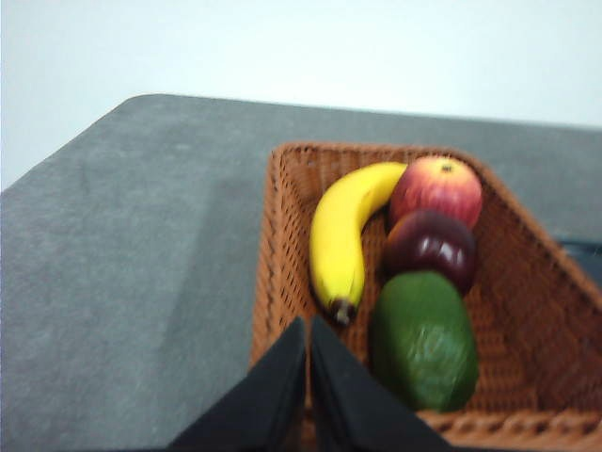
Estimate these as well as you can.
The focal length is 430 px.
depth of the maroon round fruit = 272 millimetres
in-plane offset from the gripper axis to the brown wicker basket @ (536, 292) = Right 143 millimetres, then down 63 millimetres
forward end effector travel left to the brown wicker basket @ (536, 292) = 134 millimetres
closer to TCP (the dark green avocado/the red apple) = The dark green avocado
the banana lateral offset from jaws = Right 22 millimetres
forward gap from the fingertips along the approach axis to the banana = 171 millimetres
